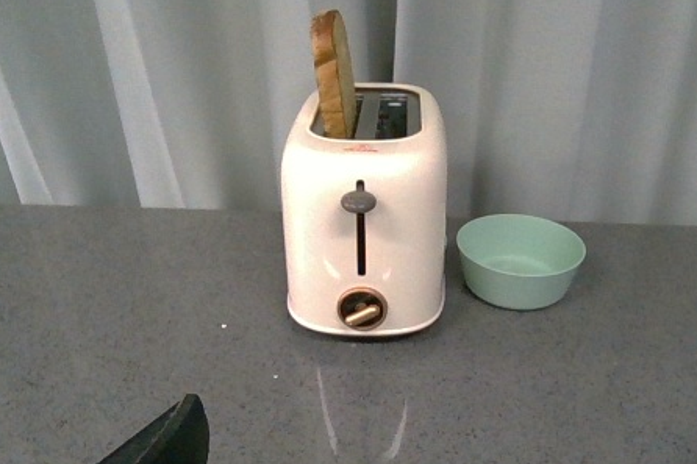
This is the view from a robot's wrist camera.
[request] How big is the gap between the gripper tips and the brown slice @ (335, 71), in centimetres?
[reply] 42.8cm
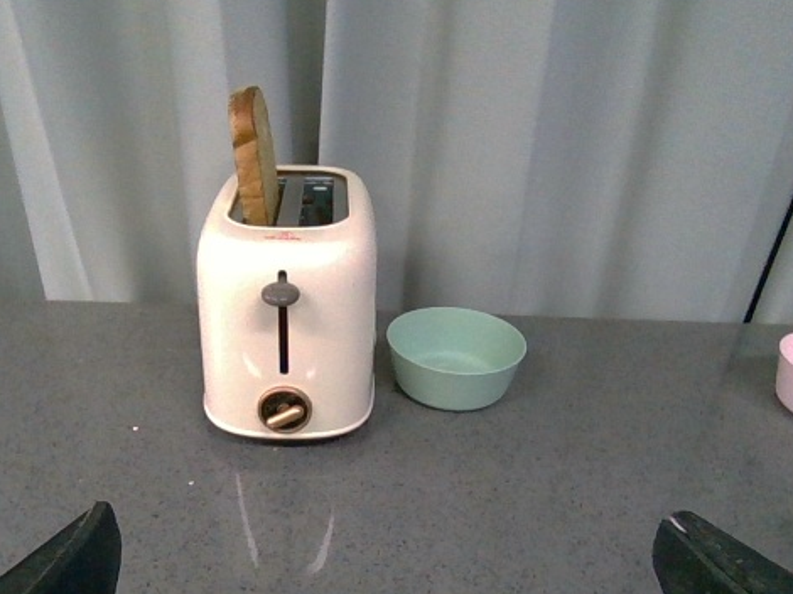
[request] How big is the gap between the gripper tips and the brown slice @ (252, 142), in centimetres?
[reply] 42.9cm
